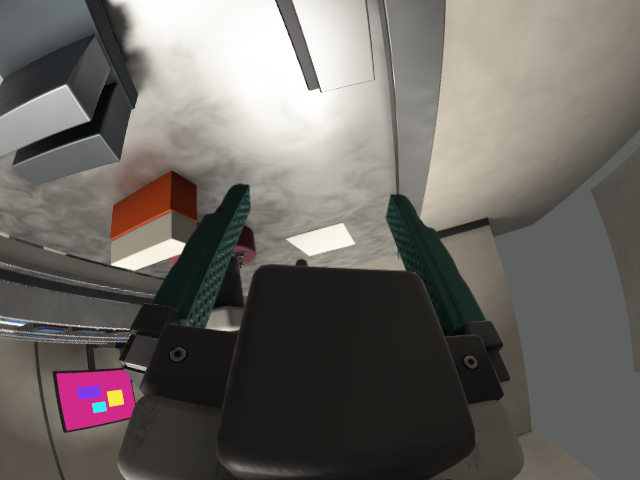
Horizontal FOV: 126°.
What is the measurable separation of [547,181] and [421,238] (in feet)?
13.71

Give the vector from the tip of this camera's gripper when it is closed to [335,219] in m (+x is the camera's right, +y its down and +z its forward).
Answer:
(0.031, -0.018, 0.412)

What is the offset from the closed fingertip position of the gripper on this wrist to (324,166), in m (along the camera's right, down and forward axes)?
(0.006, -0.077, 0.217)

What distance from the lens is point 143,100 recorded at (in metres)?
0.21

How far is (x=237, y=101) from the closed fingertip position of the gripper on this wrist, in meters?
0.15

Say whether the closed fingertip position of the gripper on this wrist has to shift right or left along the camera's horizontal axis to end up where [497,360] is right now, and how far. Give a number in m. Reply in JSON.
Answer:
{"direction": "right", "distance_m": 0.053}

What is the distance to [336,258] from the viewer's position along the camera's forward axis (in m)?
0.89

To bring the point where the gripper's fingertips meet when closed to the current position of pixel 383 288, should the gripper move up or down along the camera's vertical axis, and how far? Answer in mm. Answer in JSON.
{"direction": "down", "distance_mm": 31}

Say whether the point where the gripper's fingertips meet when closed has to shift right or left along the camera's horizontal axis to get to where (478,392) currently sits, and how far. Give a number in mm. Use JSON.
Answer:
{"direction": "right", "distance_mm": 35}

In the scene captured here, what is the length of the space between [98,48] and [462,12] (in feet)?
4.46

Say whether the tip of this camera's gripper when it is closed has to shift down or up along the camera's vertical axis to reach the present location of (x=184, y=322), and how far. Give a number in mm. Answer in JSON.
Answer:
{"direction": "down", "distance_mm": 47}

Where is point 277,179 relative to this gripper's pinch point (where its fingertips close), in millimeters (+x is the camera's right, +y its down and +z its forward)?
(-59, -61, 226)

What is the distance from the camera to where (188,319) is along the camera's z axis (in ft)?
0.26

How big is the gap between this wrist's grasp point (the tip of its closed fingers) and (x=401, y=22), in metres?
0.15

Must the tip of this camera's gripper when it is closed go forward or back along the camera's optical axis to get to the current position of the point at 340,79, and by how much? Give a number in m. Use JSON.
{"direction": "forward", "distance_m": 0.051}

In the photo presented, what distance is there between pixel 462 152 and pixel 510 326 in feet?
9.86

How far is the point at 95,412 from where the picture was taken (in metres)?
2.48

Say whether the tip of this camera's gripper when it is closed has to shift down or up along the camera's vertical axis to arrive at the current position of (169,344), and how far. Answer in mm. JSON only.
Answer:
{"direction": "down", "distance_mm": 46}

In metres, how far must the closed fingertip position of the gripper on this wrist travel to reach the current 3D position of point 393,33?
0.15

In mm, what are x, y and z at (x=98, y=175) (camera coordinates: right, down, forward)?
(-271, -79, 277)
